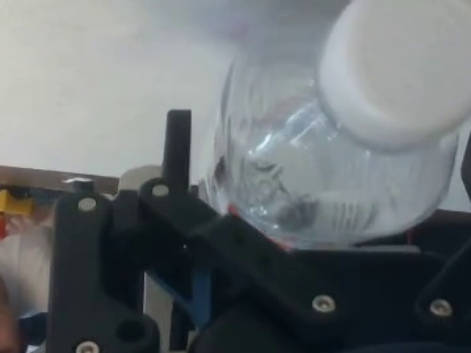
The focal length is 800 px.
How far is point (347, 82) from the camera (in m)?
0.153
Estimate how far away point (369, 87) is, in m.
0.152
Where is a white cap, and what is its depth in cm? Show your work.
Pixel: (404, 61)
Opposite edges: (349, 3), (466, 120)
Apparent span = √((466 − 349)² + (120 − 3)²) = 165 px
Real span ≈ 3.2 cm
Depth = focal length × real span ÷ apparent span = 800 × 3.2 ÷ 165 = 15.5 cm
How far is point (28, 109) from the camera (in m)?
0.392
